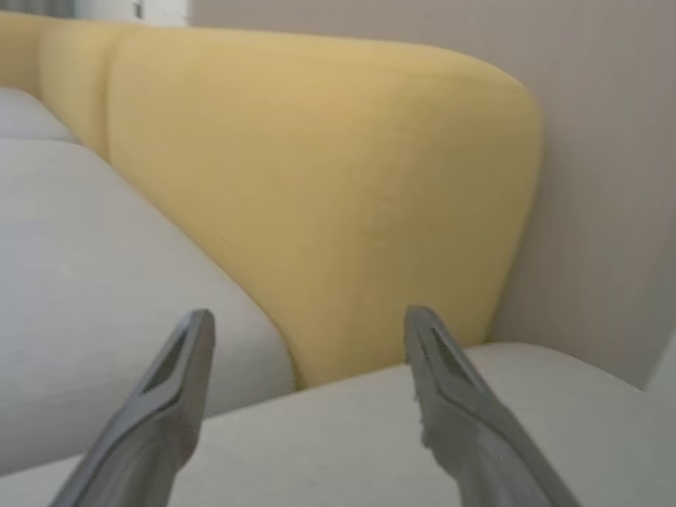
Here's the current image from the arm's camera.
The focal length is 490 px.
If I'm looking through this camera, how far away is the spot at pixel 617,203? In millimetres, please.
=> 631
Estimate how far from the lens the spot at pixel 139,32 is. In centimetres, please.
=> 123.6
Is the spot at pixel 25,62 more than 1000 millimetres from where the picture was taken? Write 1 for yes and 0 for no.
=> 1
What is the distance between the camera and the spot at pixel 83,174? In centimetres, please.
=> 100.5
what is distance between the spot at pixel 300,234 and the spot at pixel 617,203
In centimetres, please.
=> 40.1
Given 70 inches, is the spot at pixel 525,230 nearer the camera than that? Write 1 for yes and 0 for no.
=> 1
